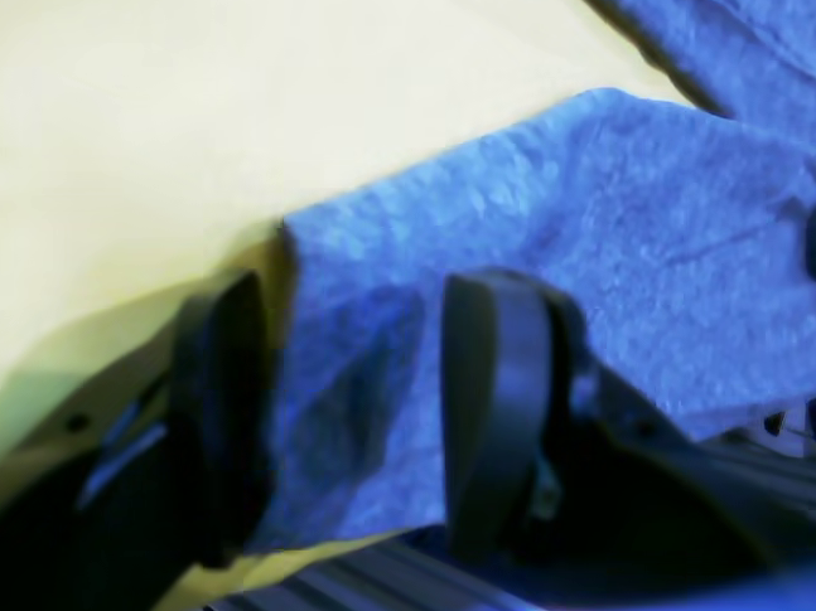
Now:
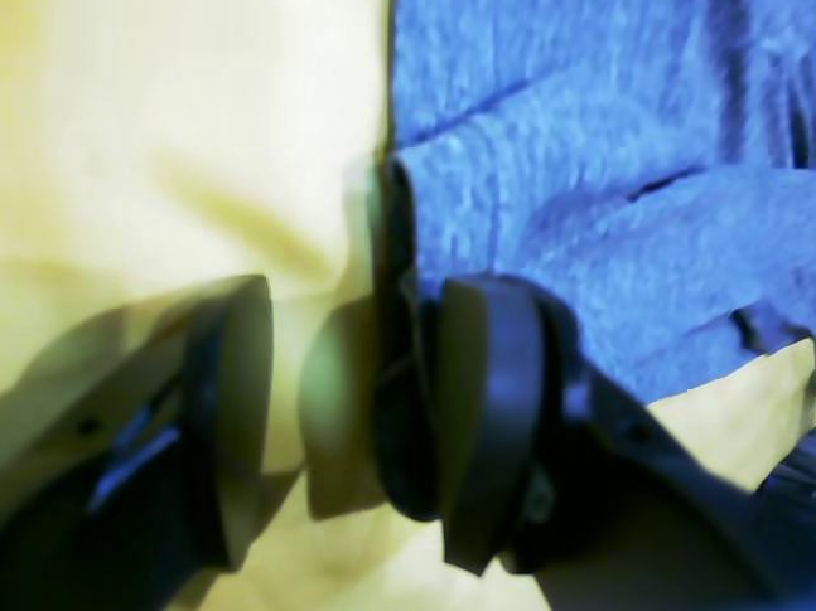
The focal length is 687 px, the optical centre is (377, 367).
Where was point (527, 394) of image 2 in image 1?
moved
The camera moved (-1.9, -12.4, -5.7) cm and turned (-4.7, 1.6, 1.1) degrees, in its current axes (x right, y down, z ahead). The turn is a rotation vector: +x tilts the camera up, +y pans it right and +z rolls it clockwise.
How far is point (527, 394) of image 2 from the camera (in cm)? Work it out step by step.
In image 1: it moved, so can't triangulate
Estimated depth: about 8.8 cm
